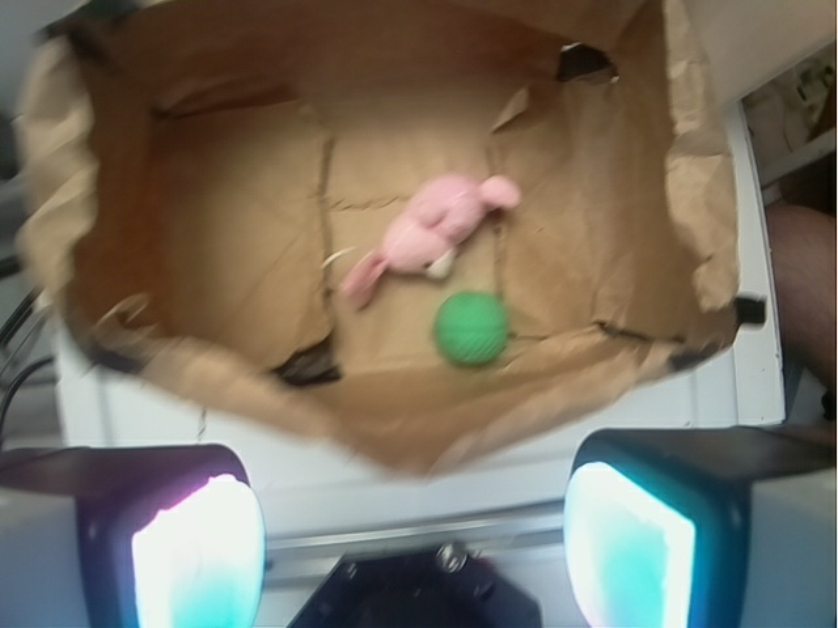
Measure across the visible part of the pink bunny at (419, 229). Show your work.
Physical size ~ 3.8 cm
Endpoints: (402, 212), (452, 262)
Size in pixels = sqrt((452 - 402)**2 + (262 - 212)**2) = 71 px
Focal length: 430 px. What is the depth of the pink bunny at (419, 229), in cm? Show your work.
Distance from the camera = focal length * physical size / size in pixels = 430 * 3.8 / 71 = 23.0 cm
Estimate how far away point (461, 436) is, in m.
0.129
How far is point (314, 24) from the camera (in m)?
0.215
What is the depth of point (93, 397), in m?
0.249
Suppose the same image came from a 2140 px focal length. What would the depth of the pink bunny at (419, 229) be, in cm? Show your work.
Distance from the camera = focal length * physical size / size in pixels = 2140 * 3.8 / 71 = 114.5 cm
